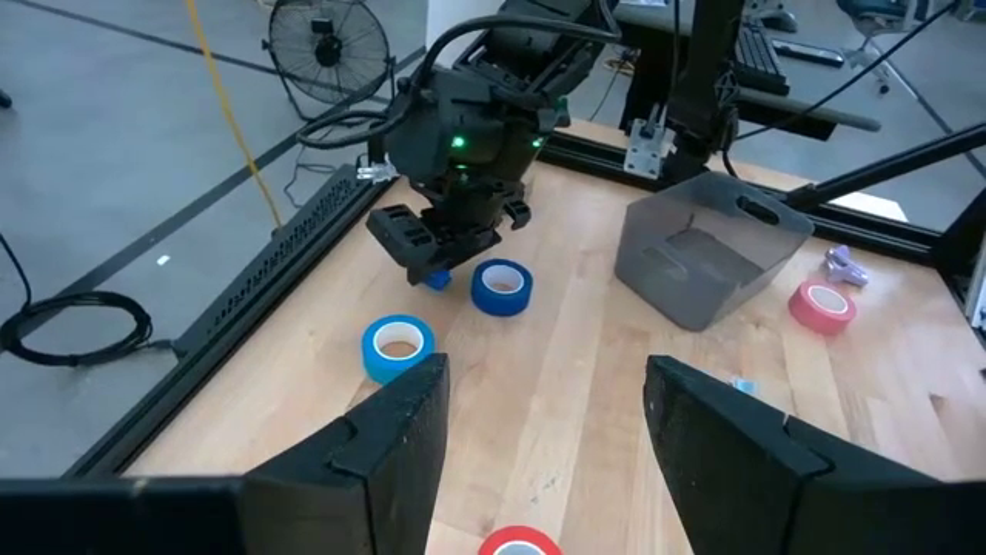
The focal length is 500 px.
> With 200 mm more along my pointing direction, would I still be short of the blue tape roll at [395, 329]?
Yes.
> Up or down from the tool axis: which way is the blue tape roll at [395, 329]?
Down.
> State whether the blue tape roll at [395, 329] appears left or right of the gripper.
Left.
